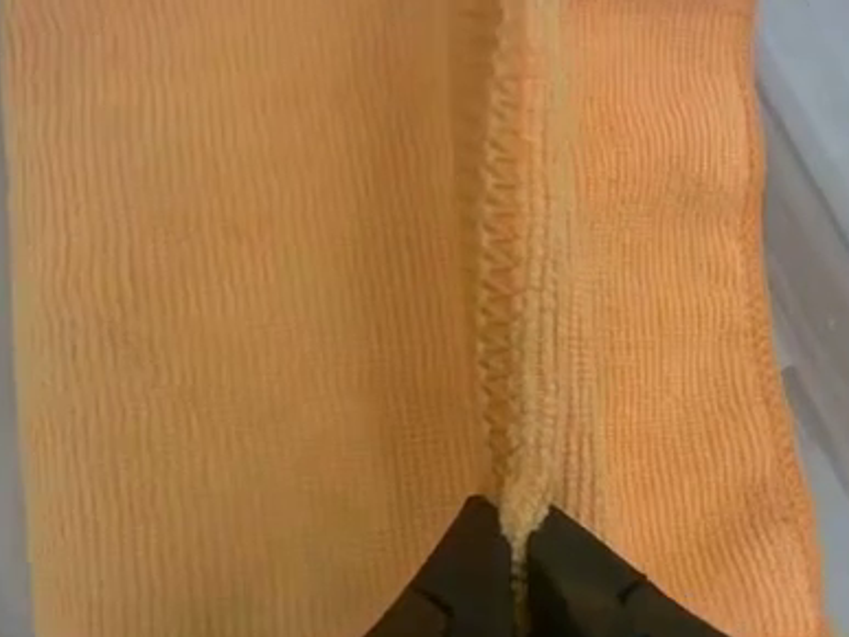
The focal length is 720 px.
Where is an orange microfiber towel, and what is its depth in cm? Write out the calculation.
Location: (389, 275)
Edge pixels: (17, 339), (766, 309)
Apparent span = √((766 − 17)² + (339 − 309)²) = 750 px
Real span ≈ 16.7 cm
Depth = focal length × real span / apparent span = 720 × 16.7 / 750 = 16.0 cm
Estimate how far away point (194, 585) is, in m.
0.135
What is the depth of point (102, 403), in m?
0.137
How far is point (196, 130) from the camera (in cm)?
15.0
